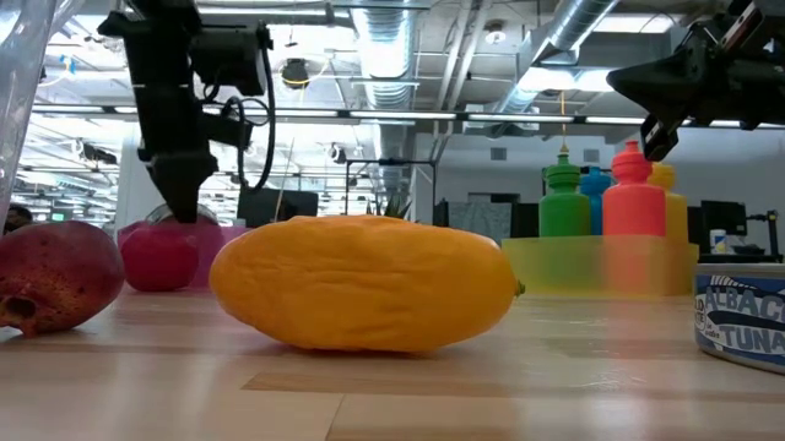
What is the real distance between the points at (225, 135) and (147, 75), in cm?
8.9
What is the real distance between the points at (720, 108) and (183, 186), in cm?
54.6
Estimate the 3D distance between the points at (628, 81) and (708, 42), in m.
0.099
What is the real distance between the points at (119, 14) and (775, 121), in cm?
64.3
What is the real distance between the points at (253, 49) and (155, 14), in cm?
11.2
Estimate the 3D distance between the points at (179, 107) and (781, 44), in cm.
60.1
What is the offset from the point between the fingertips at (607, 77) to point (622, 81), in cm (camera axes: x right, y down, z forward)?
0.9, 0.8, -1.1
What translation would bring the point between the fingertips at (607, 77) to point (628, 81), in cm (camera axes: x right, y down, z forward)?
1.3, 0.9, -1.4
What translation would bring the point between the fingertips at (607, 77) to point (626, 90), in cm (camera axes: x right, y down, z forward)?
1.5, 1.4, -0.6
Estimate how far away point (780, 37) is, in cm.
39.2
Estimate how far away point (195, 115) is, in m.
0.428
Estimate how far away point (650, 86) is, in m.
0.387
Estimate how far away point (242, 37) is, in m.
0.398
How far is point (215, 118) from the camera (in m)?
0.437
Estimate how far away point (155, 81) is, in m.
0.395
